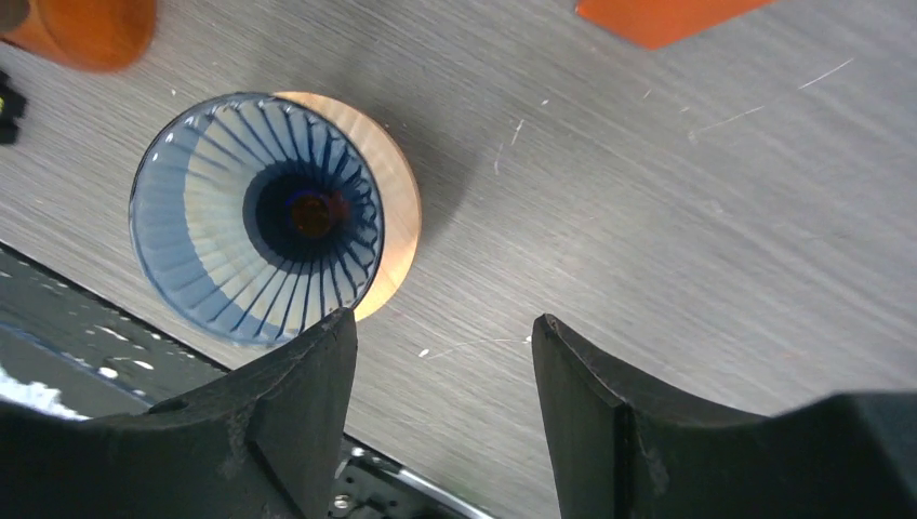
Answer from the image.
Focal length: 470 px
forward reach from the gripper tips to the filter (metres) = 0.08
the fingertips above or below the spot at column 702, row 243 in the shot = below
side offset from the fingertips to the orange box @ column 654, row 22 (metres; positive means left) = -0.11
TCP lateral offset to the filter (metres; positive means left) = 0.09
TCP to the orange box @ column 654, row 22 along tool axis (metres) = 0.16
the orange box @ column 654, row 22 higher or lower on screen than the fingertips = higher
